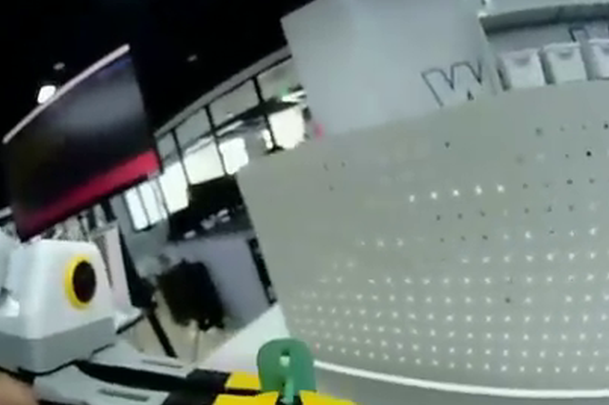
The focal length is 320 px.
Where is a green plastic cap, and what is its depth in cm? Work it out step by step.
Pixel: (284, 366)
Opposite edges: (260, 380), (313, 371)
Size in pixels = √((313 - 260)² + (380 - 371)²) = 54 px
Actual size ≈ 2.2 cm
Distance from the camera = focal length · actual size / size in pixels = 320 · 2.2 / 54 = 13.0 cm
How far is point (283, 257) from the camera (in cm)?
50.4
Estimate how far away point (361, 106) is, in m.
2.541
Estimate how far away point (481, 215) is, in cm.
29.2
